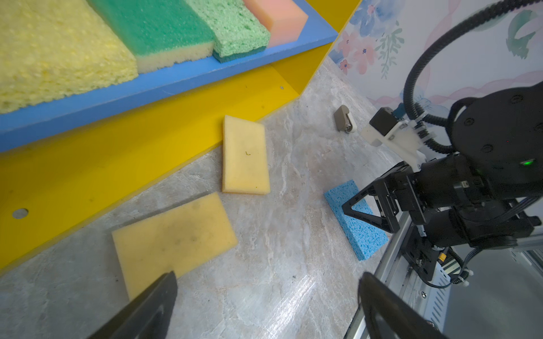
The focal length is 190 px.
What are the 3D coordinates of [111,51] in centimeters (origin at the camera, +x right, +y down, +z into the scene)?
(-10.0, -7.3, 12.1)

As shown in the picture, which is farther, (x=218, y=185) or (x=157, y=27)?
(x=218, y=185)

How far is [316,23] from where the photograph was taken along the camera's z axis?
0.314 meters

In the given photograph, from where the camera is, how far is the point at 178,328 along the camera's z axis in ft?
0.646

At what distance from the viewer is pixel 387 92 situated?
2.046 feet

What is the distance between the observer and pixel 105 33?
0.126 m

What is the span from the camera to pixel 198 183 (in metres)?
0.271

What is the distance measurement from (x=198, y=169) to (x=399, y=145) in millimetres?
289

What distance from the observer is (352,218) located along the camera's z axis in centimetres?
33.4

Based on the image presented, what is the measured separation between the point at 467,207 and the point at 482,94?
0.467 meters

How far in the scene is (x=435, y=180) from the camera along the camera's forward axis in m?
0.236

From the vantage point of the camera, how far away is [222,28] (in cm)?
17.1

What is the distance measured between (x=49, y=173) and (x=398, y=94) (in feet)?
2.626

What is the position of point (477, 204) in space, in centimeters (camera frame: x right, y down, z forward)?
(24.0, 3.2, 21.6)

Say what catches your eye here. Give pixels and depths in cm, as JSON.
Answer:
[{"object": "yellow sponge", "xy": [173, 237], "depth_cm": 21.2}]

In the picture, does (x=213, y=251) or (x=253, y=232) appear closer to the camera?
(x=213, y=251)

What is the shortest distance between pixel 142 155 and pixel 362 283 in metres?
0.268

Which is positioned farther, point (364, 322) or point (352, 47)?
point (352, 47)
